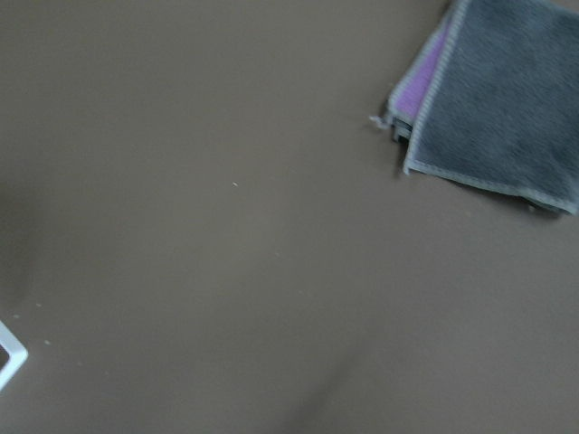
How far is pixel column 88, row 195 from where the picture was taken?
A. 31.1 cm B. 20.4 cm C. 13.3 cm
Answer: A
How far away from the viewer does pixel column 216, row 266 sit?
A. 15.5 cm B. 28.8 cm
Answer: B
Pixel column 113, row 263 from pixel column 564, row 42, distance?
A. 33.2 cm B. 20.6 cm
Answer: A
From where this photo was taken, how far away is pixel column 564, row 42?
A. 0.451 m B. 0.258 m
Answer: B
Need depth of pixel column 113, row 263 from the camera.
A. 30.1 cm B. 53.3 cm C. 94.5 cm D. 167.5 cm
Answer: A
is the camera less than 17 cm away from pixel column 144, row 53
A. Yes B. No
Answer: B
